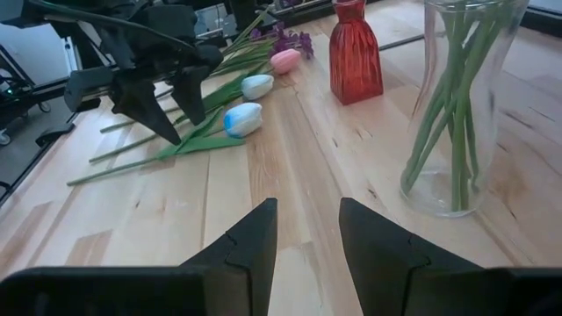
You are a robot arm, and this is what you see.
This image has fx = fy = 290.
Would shifting the blue-white tulip at pixel [256, 83] to the right, in the camera's view, reduce its clearance from the red vase at pixel [356, 75]?
Yes
Looking from the camera, should the label 'the blue-white tulip at pixel [256, 83] is on the left of the red vase at pixel [356, 75]' be rejected?
No
